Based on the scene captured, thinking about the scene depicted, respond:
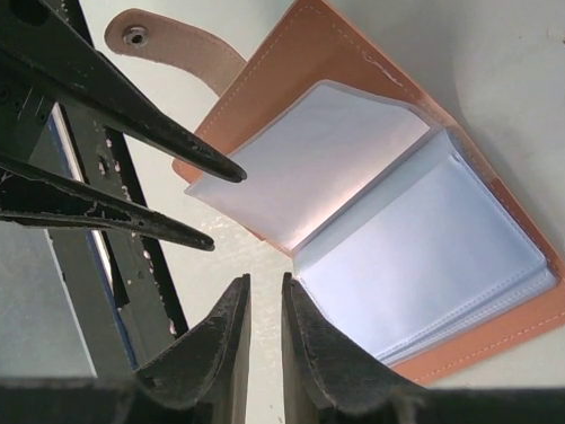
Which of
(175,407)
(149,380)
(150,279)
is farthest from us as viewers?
(150,279)

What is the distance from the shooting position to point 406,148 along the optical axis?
196 mm

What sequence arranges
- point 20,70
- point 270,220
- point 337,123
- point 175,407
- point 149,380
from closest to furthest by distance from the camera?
point 175,407 → point 149,380 → point 20,70 → point 337,123 → point 270,220

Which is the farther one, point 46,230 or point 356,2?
point 46,230

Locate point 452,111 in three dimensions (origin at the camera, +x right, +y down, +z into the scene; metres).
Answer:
(0.066, -0.039, 0.193)

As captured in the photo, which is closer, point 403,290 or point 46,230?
point 403,290

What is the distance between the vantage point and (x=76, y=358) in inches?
16.38

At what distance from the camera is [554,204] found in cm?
17.6

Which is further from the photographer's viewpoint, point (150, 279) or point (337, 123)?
point (150, 279)

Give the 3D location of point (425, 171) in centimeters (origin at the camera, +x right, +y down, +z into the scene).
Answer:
(5.5, -1.5, 19.0)

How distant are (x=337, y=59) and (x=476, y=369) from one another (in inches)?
5.46

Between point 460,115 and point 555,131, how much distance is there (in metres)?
0.034

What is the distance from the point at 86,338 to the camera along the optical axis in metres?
0.395

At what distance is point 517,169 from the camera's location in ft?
0.597

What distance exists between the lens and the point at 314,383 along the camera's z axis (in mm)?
72

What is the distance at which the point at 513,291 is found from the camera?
181 millimetres

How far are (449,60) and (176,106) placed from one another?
0.527ft

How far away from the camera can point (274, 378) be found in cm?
27.8

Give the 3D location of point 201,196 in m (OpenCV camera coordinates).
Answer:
(-0.037, -0.007, 0.222)

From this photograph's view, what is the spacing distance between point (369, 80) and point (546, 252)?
0.296 ft

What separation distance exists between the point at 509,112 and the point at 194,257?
0.195 m

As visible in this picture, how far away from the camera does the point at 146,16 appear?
0.606ft

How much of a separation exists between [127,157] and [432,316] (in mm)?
223
